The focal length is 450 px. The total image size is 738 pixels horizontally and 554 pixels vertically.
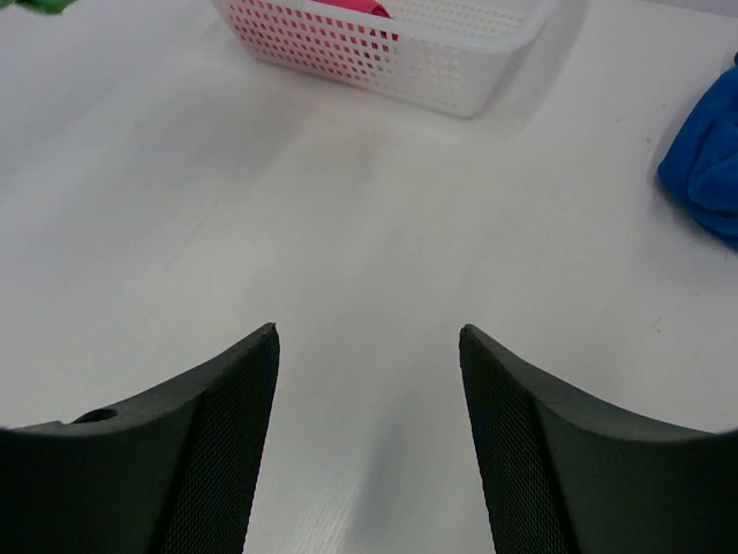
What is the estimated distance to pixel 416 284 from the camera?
0.355 m

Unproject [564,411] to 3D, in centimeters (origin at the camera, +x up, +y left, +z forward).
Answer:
(-2.3, -3.4, 8.2)

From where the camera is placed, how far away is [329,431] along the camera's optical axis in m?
0.306

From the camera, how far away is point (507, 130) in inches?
17.00

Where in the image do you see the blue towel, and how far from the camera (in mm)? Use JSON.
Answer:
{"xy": [706, 173], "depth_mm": 332}

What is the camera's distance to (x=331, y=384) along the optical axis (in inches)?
12.63

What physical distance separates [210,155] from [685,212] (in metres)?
0.420

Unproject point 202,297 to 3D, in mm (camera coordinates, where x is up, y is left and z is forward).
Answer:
(-11, 135, 361)

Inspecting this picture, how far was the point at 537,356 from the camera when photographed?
0.320 m

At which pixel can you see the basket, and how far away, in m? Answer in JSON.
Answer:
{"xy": [438, 69], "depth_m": 0.388}

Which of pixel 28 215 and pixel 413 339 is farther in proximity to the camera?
pixel 28 215

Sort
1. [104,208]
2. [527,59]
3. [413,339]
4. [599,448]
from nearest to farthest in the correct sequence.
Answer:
[599,448]
[413,339]
[104,208]
[527,59]

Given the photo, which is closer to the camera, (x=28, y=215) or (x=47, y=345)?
(x=47, y=345)

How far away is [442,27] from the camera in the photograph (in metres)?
0.510

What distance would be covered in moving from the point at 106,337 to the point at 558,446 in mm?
363

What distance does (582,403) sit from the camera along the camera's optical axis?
88mm

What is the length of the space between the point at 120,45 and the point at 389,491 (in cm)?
56.7

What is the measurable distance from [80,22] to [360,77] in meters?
0.393

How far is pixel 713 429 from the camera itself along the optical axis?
0.943 feet
